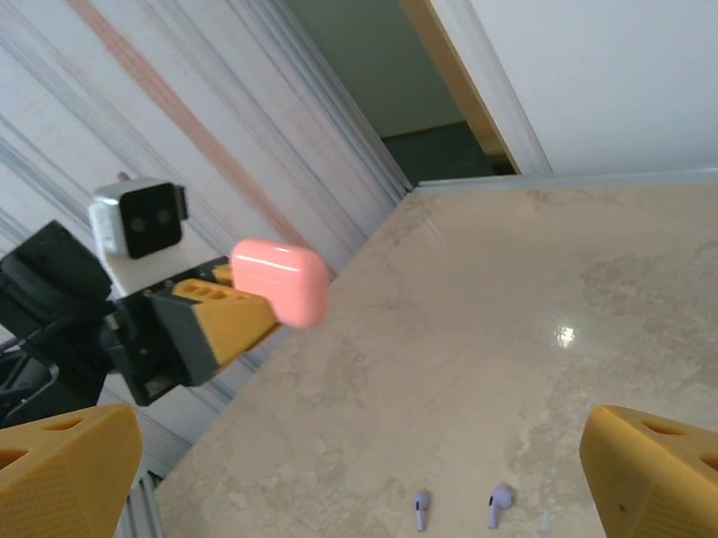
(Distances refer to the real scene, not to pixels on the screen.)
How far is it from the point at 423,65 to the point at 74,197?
8.705 ft

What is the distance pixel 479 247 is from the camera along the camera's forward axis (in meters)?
0.643

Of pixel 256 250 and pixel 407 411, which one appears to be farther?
pixel 407 411

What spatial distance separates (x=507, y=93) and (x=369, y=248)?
0.354 meters

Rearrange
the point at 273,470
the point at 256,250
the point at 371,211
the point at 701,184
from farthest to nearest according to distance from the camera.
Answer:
the point at 371,211
the point at 273,470
the point at 701,184
the point at 256,250

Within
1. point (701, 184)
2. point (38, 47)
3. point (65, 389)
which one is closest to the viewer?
point (65, 389)

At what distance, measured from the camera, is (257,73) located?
788 millimetres

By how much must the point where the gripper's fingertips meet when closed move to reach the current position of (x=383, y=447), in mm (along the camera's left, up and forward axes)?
(-29, -169, 399)

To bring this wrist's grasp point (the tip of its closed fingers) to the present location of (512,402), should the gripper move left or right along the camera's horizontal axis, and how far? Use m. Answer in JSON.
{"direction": "right", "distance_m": 0.153}

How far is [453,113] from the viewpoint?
9.955ft

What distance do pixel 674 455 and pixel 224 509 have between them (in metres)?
0.625

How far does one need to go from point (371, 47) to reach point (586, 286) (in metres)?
2.955

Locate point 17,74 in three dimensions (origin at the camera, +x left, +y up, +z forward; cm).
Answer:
(47.5, 26.9, 61.5)

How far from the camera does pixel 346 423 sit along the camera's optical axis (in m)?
0.555

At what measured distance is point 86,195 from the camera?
67.5 centimetres

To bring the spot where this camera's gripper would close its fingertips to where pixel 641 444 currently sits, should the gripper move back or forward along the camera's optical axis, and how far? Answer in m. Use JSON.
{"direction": "back", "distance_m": 0.018}

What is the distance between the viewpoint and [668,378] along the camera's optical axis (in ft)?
1.195

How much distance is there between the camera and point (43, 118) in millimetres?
636

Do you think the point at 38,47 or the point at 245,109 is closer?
the point at 38,47

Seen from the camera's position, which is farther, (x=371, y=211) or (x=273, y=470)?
(x=371, y=211)

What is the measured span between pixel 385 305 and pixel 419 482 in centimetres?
29.1

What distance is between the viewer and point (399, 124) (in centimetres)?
349.4

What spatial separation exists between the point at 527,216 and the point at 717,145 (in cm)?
23.7

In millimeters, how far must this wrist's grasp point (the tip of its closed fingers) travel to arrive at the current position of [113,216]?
212

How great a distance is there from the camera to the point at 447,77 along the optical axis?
74.7 cm

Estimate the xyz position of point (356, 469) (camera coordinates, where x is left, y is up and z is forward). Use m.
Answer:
(0.000, -0.228, 0.495)

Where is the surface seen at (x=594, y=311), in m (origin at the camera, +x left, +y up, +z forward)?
(-0.245, -0.046, 0.452)
